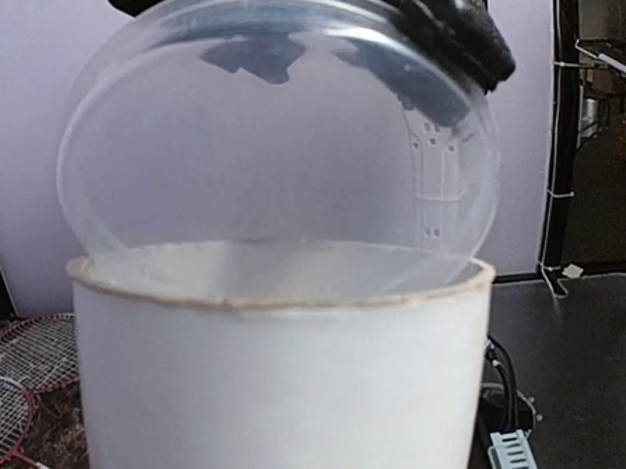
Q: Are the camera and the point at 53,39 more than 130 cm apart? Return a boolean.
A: False
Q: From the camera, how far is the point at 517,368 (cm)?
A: Approximately 57.1 cm.
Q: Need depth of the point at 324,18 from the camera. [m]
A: Approximately 0.050 m.
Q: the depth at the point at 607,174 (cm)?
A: Approximately 342.9 cm.
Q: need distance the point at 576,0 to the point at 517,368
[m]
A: Approximately 0.521 m.
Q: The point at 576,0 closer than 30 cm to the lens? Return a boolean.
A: False
